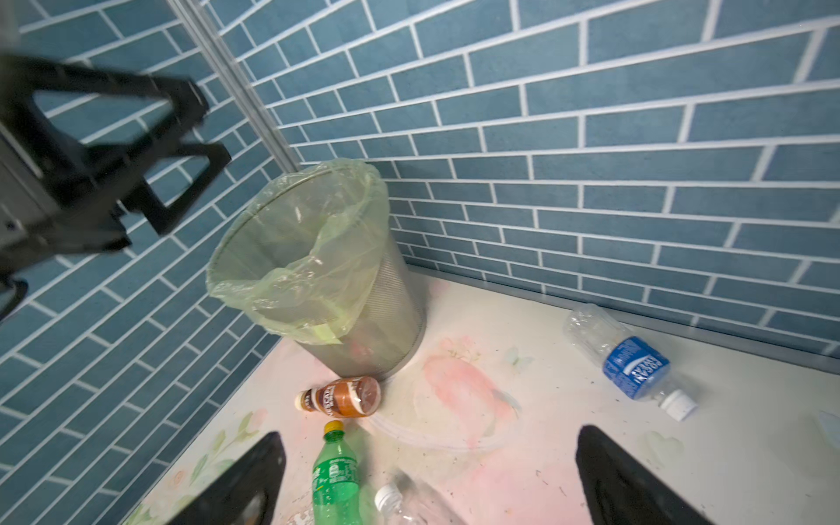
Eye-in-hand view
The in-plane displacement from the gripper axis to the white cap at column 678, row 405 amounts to 290mm to the right and 188mm down.
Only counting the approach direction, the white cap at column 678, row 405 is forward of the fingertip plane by 174mm.
